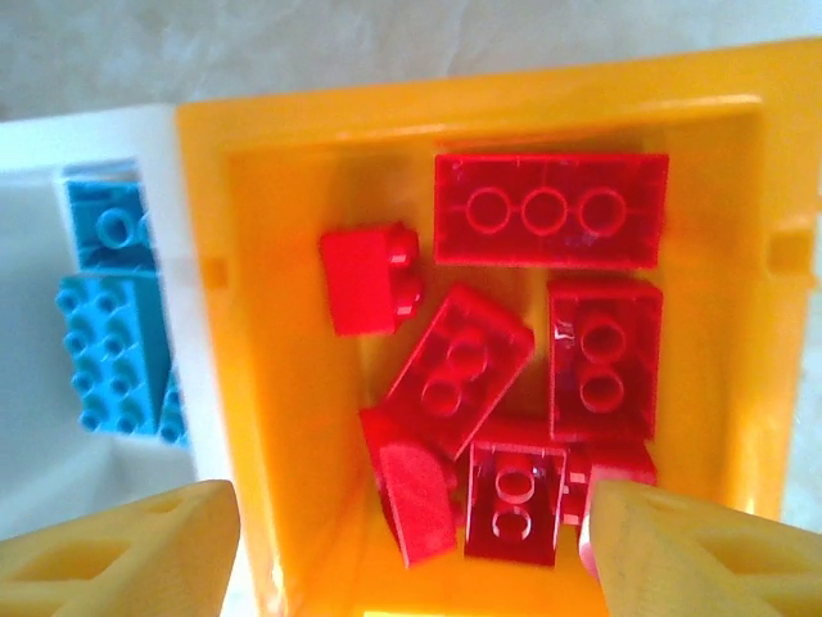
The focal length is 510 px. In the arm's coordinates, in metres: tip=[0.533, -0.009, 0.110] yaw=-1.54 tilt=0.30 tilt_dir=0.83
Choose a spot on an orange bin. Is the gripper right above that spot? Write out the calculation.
Orange bin: pixel (245, 387)
Going straight down, the gripper lands at: (460, 373)
Error right in the picture: about -0.045 m
Error up in the picture: about 0.011 m (as if seen from straight overhead; perspective puts the point's pixel below the landing spot)
Picture right, in the arm's axes = (cos(yaw), sin(yaw)) = (cos(-1.54), sin(-1.54)) = (0.031, -1.000)
Picture up, in the arm's axes = (-sin(yaw), cos(yaw)) = (1.000, 0.031)
Move = error right * picture right + error up * picture up = -0.045 * (0.031, -1.000) + 0.011 * (1.000, 0.031) = (0.010, 0.045) m
Target = tip + move = (0.533, -0.009) + (0.010, 0.045) = (0.543, 0.036) m
Distance to move = sqrt(0.010^2 + 0.045^2) = 0.046 m
Lined up (within 0.02 m)? 0.046 >= 0.02, so no
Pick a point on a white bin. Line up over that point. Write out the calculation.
White bin: pixel (52, 489)
Going straight down, the gripper lands at: (460, 373)
Error right in the picture: about -0.159 m
Error up in the picture: about -0.057 m
Picture right, in the arm's axes = (cos(yaw), sin(yaw)) = (cos(-1.54), sin(-1.54)) = (0.031, -1.000)
Picture up, in the arm's axes = (-sin(yaw), cos(yaw)) = (1.000, 0.031)
Move = error right * picture right + error up * picture up = -0.159 * (0.031, -1.000) + (-0.057) * (1.000, 0.031) = (-0.062, 0.157) m
Target = tip + move = (0.533, -0.009) + (-0.062, 0.157) = (0.471, 0.148) m
Distance to move = sqrt((-0.062)^2 + 0.157^2) = 0.169 m
Already lined up (within 0.02 m)? 0.169 >= 0.02, so no
